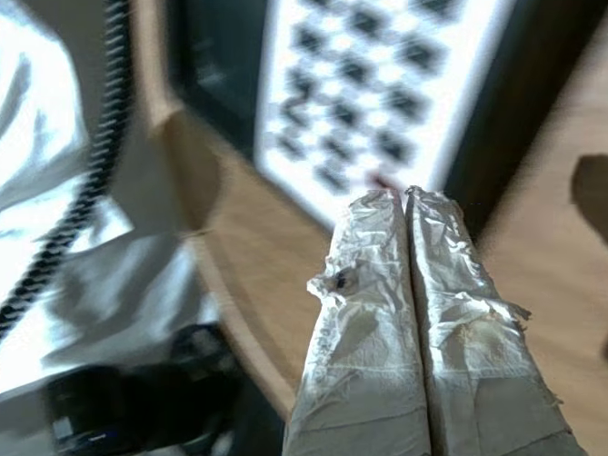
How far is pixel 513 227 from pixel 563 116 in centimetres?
4.0

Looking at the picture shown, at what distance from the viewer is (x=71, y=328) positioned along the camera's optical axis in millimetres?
722

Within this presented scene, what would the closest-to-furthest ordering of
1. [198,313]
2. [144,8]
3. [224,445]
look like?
[144,8] < [224,445] < [198,313]

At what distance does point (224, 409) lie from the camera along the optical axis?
61.9 cm

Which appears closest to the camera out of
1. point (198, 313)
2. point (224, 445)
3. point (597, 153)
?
point (597, 153)

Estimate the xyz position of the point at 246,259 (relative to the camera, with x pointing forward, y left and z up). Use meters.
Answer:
(0.295, 0.028, -0.016)

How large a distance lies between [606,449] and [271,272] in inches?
6.38

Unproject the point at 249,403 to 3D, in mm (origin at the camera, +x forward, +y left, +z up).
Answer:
(611, 56, -183)

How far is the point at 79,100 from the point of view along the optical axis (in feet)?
1.88

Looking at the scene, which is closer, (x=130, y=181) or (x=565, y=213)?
(x=565, y=213)

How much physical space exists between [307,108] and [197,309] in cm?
65.7

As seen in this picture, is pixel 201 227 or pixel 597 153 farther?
pixel 201 227

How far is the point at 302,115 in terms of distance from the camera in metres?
0.19

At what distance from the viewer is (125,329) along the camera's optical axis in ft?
2.53

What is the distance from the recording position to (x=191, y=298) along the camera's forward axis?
31.77 inches

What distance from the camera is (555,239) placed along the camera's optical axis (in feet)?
0.58

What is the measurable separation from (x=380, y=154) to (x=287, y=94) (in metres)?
0.04

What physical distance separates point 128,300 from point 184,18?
602 mm

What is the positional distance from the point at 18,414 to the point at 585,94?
1.645 feet

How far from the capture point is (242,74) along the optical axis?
0.20m

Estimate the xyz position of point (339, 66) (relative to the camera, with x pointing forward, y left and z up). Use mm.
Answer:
(168, -10, 46)

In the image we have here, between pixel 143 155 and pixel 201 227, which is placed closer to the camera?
pixel 201 227

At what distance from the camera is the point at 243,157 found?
23.0 cm
